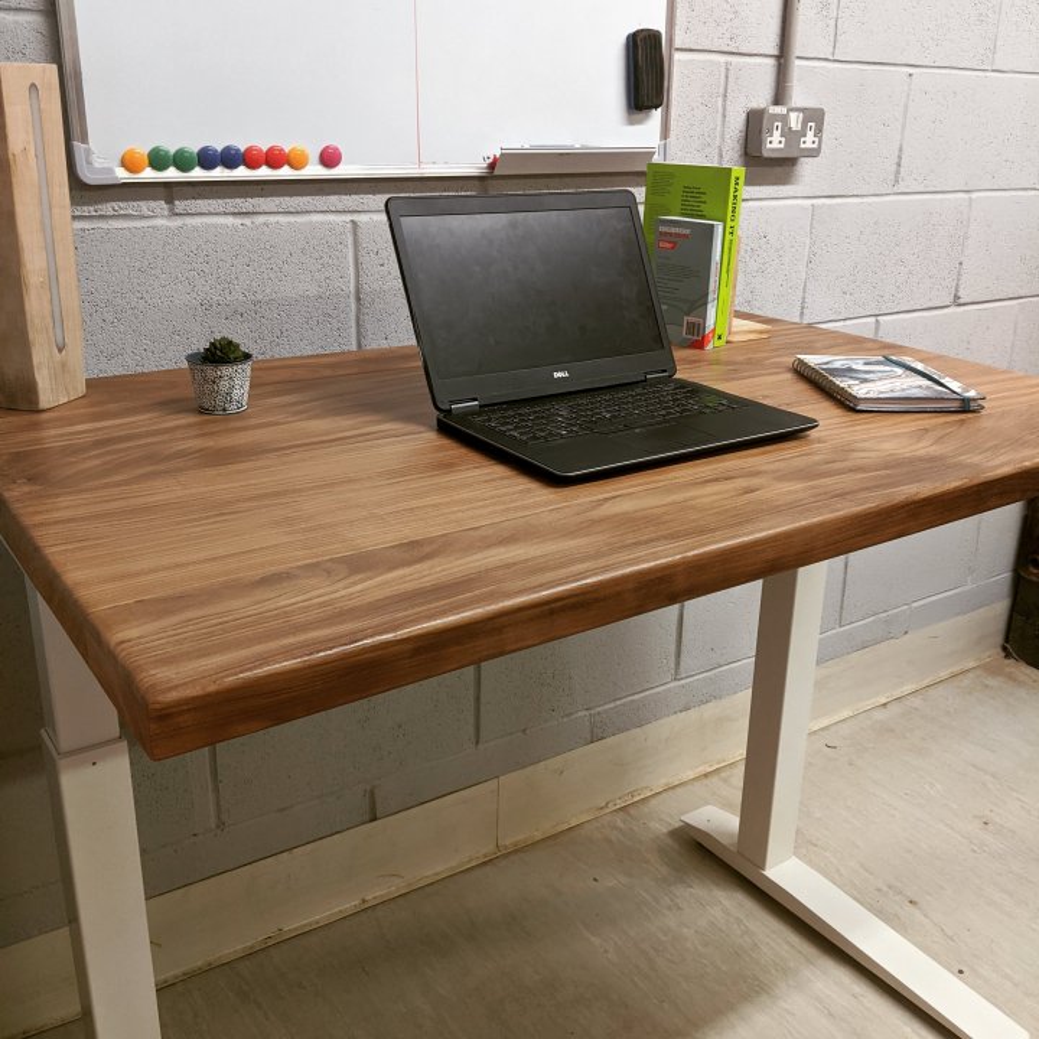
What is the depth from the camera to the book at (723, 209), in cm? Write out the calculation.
Opposite edges: (712, 165), (698, 347)
True span across the line of sight ≈ 23.0 cm
Span in pixels = √((712 - 698)² + (347 - 165)²) = 183 px
Focal length ≈ 1100 px
Depth = focal length · true span / span in pixels = 1100 · 23.0 / 183 = 138.3 cm
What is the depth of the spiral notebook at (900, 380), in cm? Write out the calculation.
Opposite edges: (792, 362), (983, 406)
True span across the line of sight ≈ 20.9 cm
Span in pixels = √((983 - 792)² + (406 - 362)²) = 196 px
Depth = focal length · true span / span in pixels = 1100 · 20.9 / 196 = 117.3 cm
